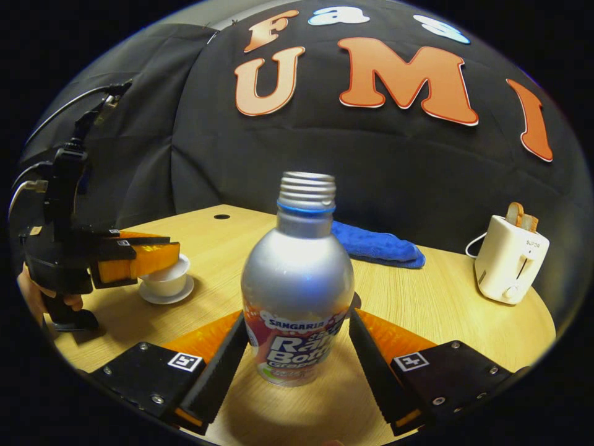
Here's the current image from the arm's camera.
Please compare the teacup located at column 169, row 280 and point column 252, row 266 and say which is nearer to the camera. point column 252, row 266
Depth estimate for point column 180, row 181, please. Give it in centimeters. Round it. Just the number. 78
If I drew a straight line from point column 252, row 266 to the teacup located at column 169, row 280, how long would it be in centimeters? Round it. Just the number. 18
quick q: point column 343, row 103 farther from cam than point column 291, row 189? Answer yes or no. yes
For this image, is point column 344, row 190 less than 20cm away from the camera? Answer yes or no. no
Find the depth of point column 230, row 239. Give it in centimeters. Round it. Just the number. 46
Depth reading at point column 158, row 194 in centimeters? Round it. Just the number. 73
